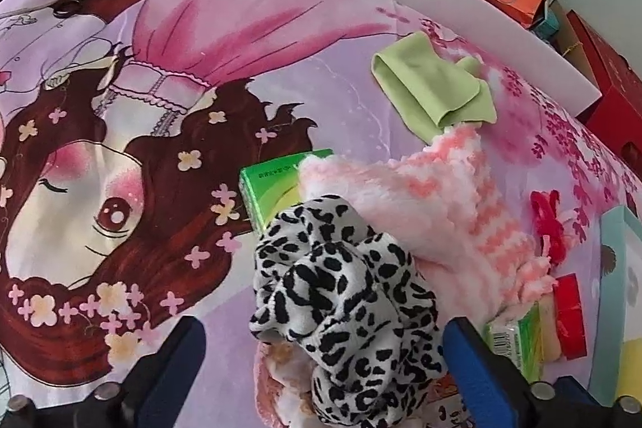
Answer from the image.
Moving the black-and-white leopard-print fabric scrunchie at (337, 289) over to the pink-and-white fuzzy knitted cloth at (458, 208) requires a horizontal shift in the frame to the right.
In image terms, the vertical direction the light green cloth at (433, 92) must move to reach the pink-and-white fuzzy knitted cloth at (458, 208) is down.
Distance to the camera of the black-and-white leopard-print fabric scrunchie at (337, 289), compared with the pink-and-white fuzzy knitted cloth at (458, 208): closer.
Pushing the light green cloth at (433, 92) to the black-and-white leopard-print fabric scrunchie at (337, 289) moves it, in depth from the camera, closer
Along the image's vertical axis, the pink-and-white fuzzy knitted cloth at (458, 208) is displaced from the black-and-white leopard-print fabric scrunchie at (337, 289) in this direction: up.
